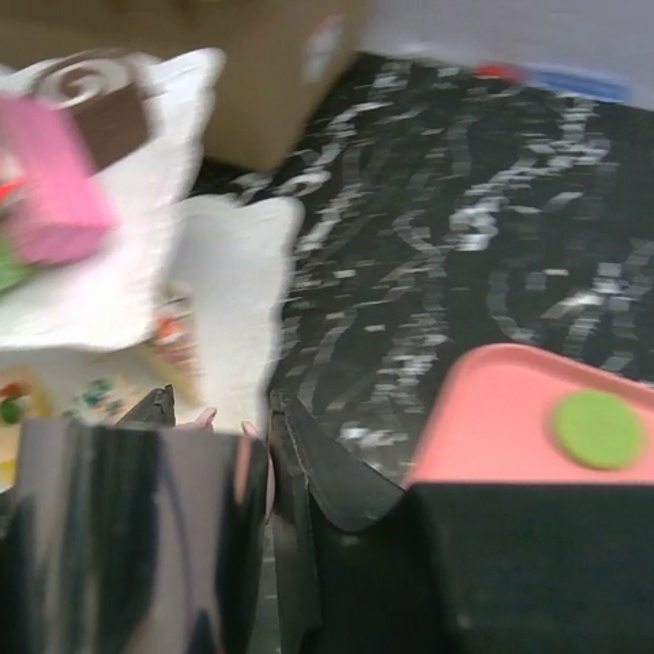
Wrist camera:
The pink cake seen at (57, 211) sits toward which compass direction, west or east, if this photo was taken with the camera level and looking north? west
Should a rope on the pink cake be pulled rightwards to centre it in the frame? yes
